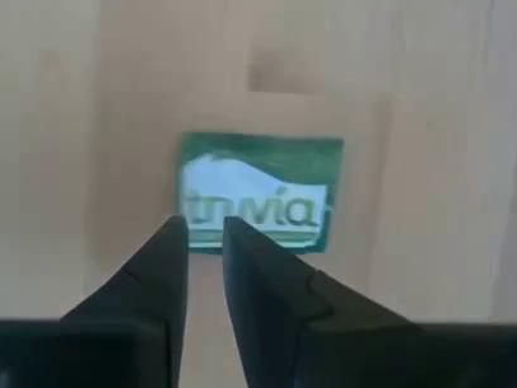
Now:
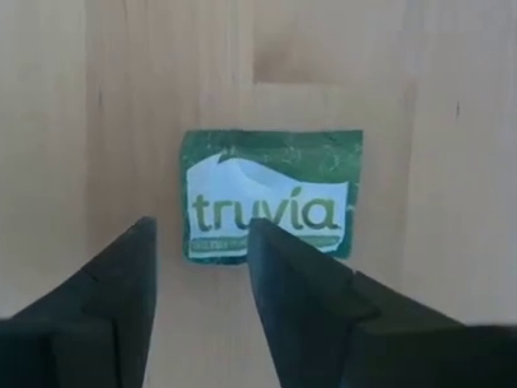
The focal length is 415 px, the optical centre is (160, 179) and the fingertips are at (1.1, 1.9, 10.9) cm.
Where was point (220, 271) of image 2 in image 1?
[210, 260]
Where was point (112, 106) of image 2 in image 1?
[117, 106]
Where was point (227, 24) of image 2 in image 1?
[226, 36]
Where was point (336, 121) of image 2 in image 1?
[320, 129]
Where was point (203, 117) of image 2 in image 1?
[201, 120]
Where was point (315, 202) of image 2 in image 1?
[297, 202]
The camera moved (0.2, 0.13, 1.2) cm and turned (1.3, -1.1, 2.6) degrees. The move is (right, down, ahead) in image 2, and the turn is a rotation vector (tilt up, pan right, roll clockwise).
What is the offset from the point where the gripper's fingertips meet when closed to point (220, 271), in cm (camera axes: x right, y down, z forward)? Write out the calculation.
Same point in image 1: (210, 260)
Lens distortion: small
With the camera's turn undone = (210, 260) rotated by (-1.3, 1.1, -2.6) degrees = (222, 267)
Parallax in y = 267 − 271 = -4 px, too small to triangulate
Depth ≈ 11.7 cm
Right of the camera = (x − centre x) × depth ÷ focal length = (220 − 160) × 11.7 ÷ 415 = 1.7 cm
Down from the camera = (y − centre y) × depth ÷ focal length = (271 − 179) × 11.7 ÷ 415 = 2.6 cm
Offset = (right, down, depth) − fingertips = (1.7, 2.6, 11.7) − (1.1, 1.9, 10.9) = (0.6, 0.7, 0.8) cm
Is that point where the fingertips would close? yes
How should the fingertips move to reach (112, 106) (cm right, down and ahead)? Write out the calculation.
Same point in image 1: (117, 106)
Lens distortion: small
With the camera's turn undone = (117, 106) rotated by (-1.3, 1.1, -2.6) degrees = (122, 118)
Parallax in y = 118 − 106 = 12 px
Pixels from centre = 118 − 179 = -61 px
Depth = (focal length × move down − pixels from centre × move ahead) ÷ parallax = (415 × 0.13 − (-61) × 1.2) ÷ 12 = (53.95 − (-73.2)) ÷ 12 = 127.15 ÷ 12 = 10.6 cm
Right of the camera = (x − centre x) × depth ÷ focal length = (112 − 160) × 10.6 ÷ 415 = -1.2 cm
Down from the camera = (y − centre y) × depth ÷ focal length = (106 − 179) × 10.6 ÷ 415 = -1.9 cm
Offset = (right, down, depth) − fingertips = (-1.2, -1.9, 10.6) − (1.1, 1.9, 10.9) = (-2.3, -3.8, -0.3) cm
Is that point where the fingertips would close? no
